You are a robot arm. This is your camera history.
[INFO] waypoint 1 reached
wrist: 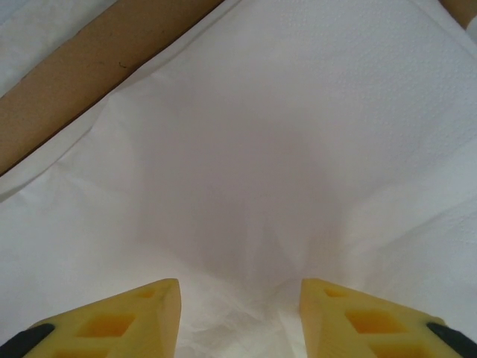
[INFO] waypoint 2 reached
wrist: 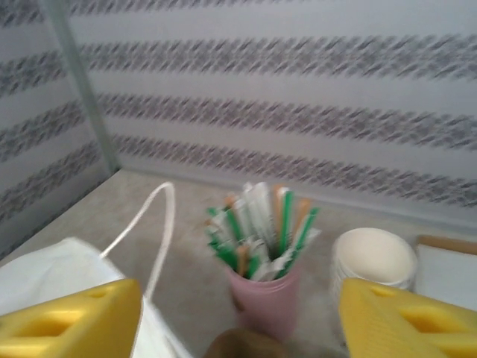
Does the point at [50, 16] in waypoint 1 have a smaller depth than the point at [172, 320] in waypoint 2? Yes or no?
yes
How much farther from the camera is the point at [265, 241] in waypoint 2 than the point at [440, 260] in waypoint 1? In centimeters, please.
32.3 cm
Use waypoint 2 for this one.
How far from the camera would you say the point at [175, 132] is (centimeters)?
83.1 cm
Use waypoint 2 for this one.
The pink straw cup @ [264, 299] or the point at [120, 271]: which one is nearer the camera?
the pink straw cup @ [264, 299]
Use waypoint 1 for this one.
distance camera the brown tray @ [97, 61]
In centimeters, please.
10.5 cm
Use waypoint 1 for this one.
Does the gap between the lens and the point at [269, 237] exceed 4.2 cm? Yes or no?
yes
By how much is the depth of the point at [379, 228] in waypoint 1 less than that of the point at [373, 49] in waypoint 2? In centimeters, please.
43.8 cm
